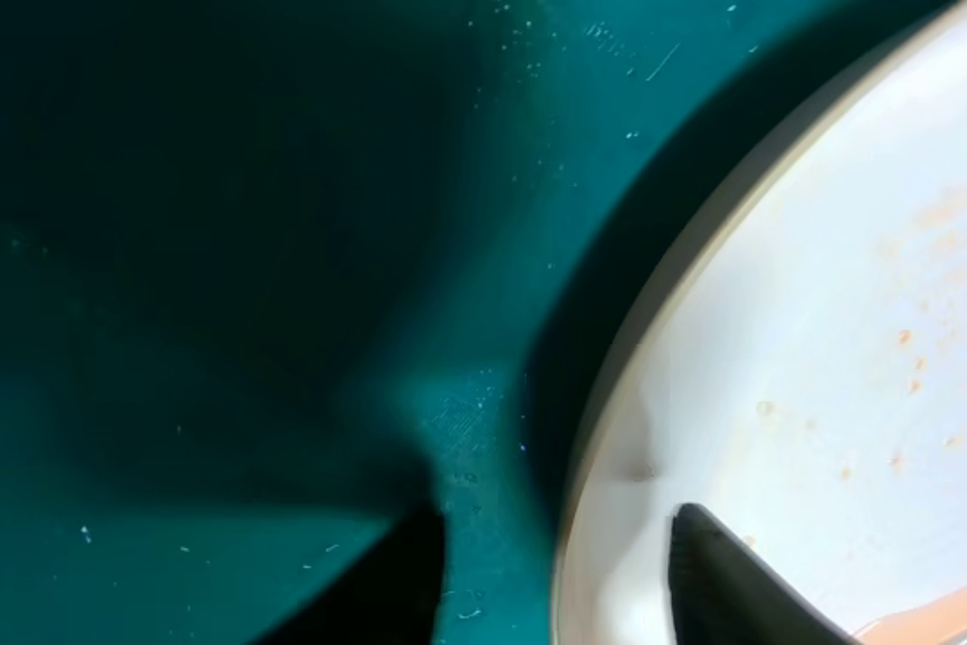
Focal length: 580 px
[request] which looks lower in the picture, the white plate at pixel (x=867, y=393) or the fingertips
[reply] In the picture, the fingertips appear lower than the white plate at pixel (x=867, y=393).
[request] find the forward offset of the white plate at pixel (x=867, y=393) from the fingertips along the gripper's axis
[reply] Something like 27 millimeters.
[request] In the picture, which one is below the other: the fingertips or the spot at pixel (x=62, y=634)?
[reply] The spot at pixel (x=62, y=634) appears below the fingertips in the picture.
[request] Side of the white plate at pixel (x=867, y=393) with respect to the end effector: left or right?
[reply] It's right for the white plate at pixel (x=867, y=393).
